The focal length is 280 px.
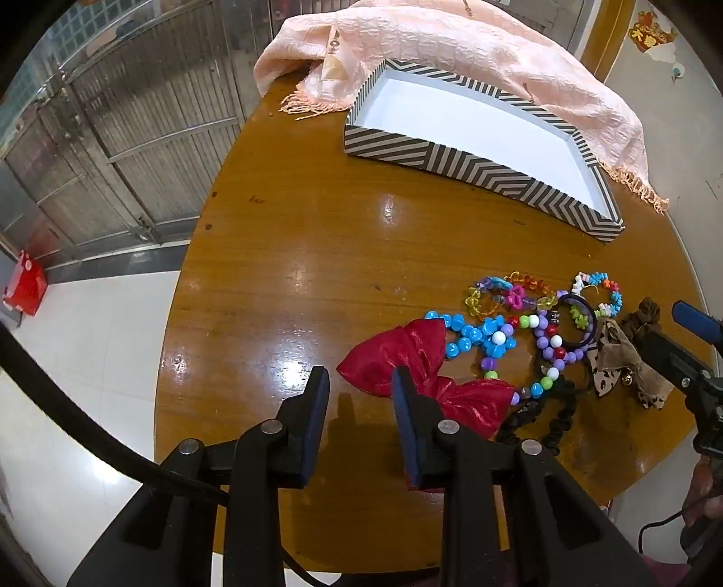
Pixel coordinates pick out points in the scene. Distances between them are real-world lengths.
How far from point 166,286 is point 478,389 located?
1336 mm

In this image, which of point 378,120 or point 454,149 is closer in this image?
point 454,149

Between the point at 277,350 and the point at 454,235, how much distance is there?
163 mm

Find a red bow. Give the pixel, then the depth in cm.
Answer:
(420, 361), 15.5 cm

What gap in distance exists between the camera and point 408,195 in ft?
0.757

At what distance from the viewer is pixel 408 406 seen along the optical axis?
3.53 inches

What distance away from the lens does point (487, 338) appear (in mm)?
173

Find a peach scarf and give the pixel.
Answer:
(452, 49)

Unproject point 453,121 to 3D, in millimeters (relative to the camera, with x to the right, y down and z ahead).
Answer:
(114, -230, 282)

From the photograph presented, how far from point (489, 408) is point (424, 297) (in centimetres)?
8.8

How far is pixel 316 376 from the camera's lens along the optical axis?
0.353 feet

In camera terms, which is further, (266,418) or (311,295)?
(311,295)

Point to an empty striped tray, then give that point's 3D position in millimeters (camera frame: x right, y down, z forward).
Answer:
(475,166), at (102, -124, 216)

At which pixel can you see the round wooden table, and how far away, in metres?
[294, 252], 0.202 metres

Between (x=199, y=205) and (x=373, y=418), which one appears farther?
(x=199, y=205)

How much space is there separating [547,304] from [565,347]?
1.57 inches

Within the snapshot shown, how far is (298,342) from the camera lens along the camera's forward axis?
0.176 meters

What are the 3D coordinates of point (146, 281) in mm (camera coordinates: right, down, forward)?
(-1062, -105, 1061)

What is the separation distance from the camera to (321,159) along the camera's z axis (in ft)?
0.805

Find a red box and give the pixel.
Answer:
(25,284)

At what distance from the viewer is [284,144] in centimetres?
25.5

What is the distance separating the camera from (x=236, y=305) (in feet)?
0.602
